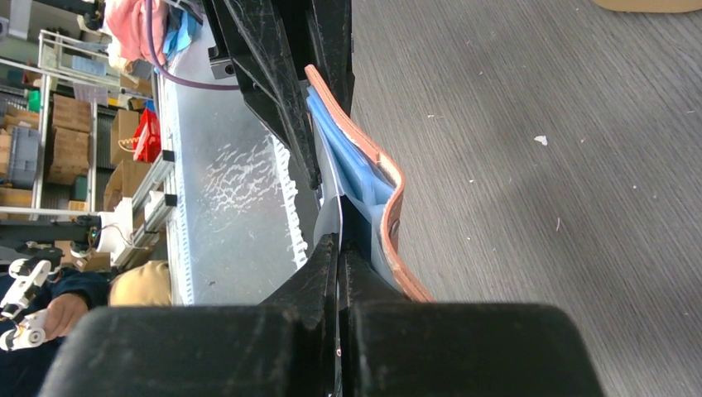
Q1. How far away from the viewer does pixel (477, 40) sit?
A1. 31.6 cm.

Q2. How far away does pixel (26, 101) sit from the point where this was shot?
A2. 355.1 cm.

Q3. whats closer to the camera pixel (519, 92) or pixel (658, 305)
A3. Pixel (658, 305).

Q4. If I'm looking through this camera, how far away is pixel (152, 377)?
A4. 3.0 cm.

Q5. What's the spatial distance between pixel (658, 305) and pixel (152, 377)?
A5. 28.0 cm.

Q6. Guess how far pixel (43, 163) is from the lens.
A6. 317.1 cm.

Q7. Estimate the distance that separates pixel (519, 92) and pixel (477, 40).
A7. 6.7 cm.

